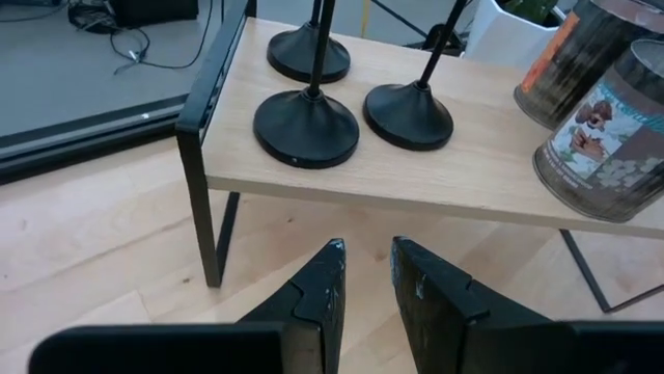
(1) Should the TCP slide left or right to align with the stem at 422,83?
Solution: Right.
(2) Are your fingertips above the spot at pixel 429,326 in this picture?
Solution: Yes.
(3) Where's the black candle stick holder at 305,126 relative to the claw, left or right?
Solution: Left.
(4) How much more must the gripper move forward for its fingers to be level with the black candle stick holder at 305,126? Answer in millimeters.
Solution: Around 106 millimeters.
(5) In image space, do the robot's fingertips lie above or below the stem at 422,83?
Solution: Below.
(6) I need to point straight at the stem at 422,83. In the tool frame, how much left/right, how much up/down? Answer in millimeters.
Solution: Right by 50 millimeters and up by 46 millimeters.
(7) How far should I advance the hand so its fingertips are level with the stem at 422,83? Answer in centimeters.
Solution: Around 14.6 centimeters.
